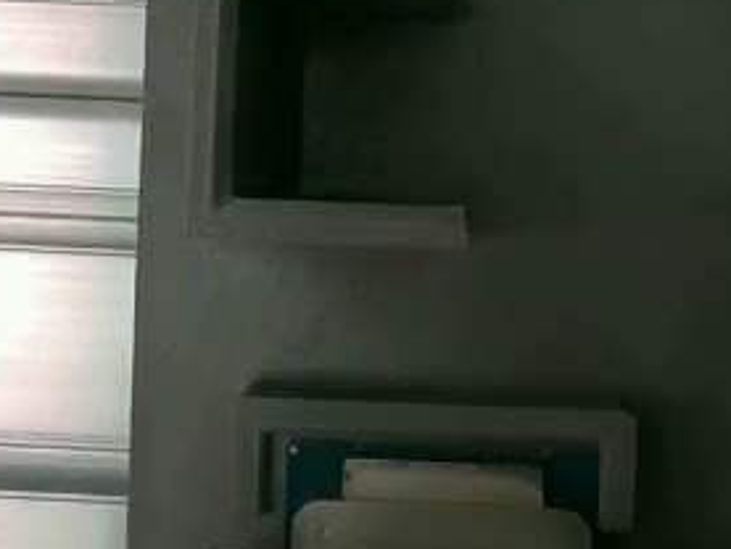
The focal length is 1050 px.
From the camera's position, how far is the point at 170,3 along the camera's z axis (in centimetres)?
15.8

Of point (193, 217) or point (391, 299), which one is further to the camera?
point (391, 299)

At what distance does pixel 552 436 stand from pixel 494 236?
31 millimetres

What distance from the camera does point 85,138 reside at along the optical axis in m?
0.167

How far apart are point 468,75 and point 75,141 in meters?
0.063

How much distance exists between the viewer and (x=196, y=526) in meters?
0.164

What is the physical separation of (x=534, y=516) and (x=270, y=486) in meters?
0.038

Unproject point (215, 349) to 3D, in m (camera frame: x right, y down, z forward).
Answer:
(-0.023, 0.011, 0.162)

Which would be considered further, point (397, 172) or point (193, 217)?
point (397, 172)

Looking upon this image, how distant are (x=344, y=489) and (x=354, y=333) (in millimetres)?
24

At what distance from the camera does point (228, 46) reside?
0.122 metres

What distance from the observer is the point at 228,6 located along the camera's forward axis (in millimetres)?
121

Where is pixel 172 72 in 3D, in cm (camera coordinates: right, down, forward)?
(-2.9, -3.1, 15.8)

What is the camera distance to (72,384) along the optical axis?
17.0 centimetres

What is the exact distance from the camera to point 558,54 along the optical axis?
157 mm

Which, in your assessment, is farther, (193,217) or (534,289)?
(534,289)

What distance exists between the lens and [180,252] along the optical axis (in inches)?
6.33

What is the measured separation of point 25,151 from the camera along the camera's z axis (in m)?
0.167

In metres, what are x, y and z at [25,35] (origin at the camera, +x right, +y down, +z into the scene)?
(-0.055, -0.038, 0.165)

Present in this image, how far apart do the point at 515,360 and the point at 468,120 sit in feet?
0.123

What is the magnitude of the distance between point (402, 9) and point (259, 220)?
0.046 meters
